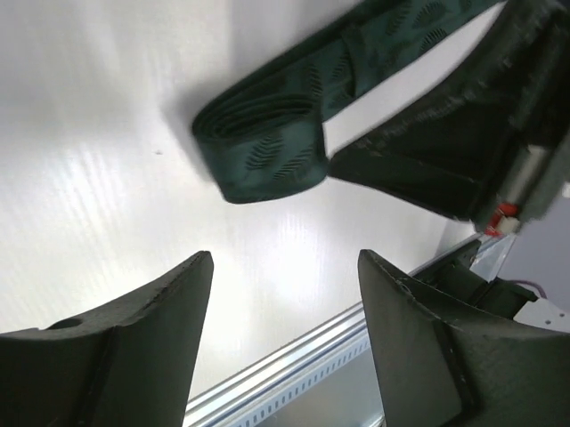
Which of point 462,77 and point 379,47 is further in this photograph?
point 379,47

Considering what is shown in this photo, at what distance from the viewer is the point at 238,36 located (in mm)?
202

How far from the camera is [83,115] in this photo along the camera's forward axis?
0.573 ft

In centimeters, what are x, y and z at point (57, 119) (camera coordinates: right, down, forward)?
(-11.0, -4.4, 16.9)

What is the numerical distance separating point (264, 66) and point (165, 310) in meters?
0.174

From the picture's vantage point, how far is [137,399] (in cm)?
7.6

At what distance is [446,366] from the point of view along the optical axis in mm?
67

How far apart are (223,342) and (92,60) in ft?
0.854

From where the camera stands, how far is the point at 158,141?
204 millimetres

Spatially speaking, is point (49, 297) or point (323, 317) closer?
point (49, 297)

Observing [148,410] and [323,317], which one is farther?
[323,317]

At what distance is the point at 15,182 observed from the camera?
171 mm

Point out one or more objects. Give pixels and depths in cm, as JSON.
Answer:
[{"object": "bare desk", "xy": [107, 178], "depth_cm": 19.7}]

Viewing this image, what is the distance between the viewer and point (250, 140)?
0.630ft

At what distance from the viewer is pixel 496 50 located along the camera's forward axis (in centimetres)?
13.7

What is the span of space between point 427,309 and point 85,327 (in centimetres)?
7.5

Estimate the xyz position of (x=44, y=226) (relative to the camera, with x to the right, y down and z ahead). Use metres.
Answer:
(-0.130, 0.008, 0.189)

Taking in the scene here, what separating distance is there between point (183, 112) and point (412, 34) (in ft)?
0.620
